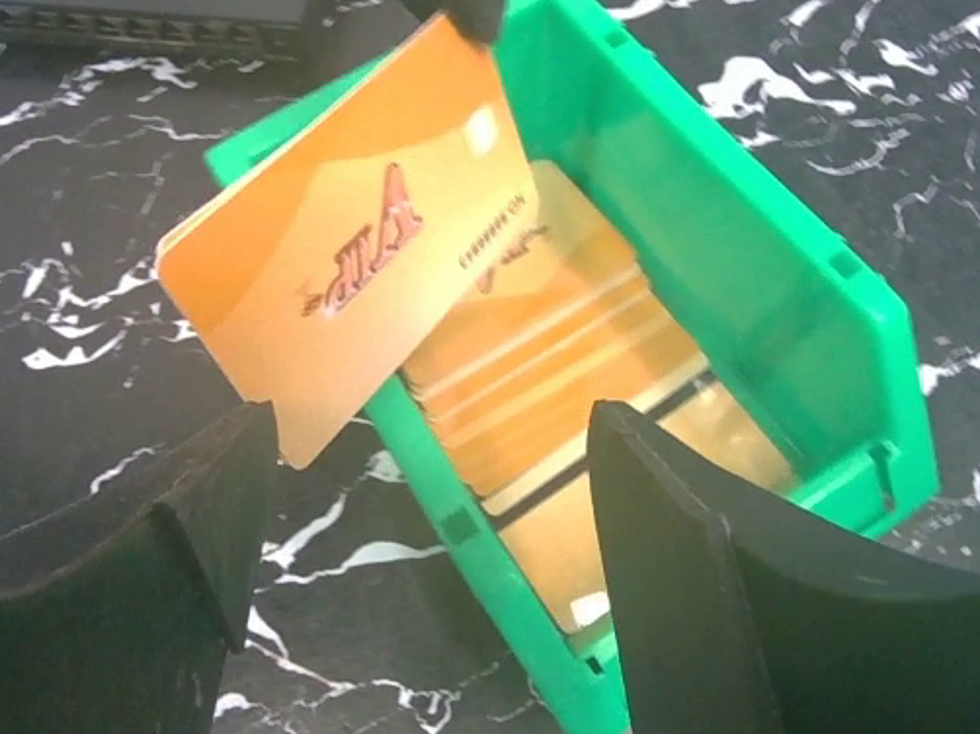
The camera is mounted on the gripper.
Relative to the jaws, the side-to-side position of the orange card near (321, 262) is 1.3 centimeters to the left.
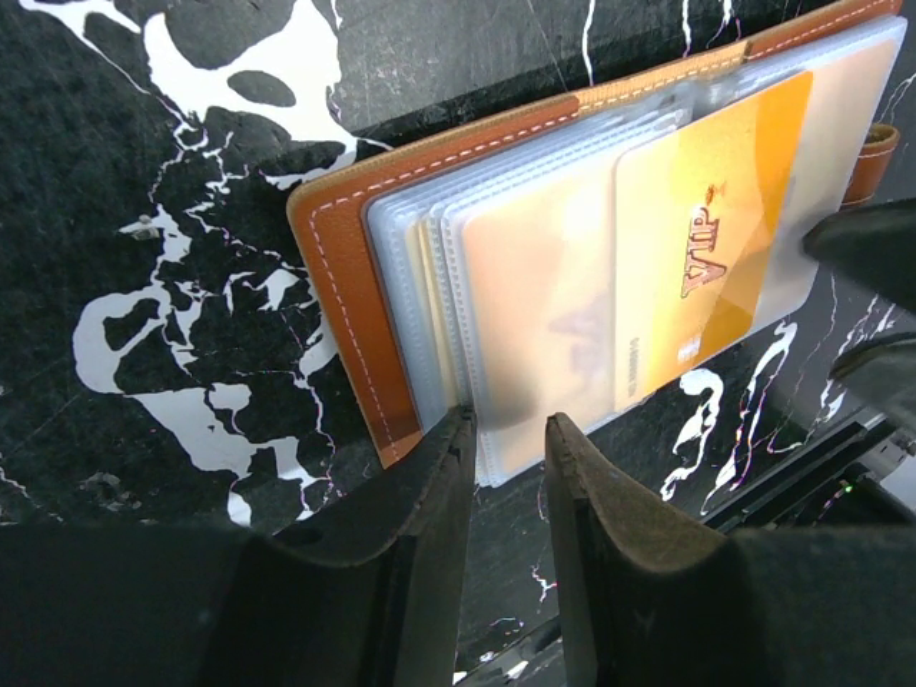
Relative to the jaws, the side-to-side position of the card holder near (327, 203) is 2.9 centimeters to the left.
